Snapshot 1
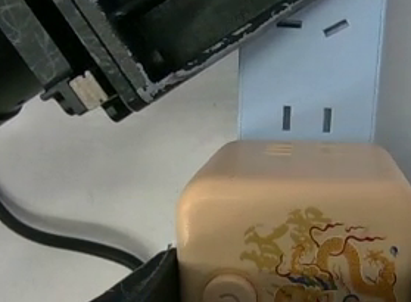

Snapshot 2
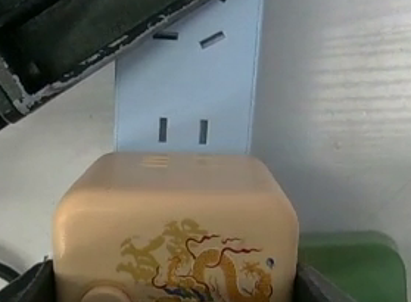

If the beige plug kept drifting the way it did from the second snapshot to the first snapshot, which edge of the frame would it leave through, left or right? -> right
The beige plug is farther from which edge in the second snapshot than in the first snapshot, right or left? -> right
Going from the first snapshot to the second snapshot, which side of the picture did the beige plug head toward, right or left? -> left
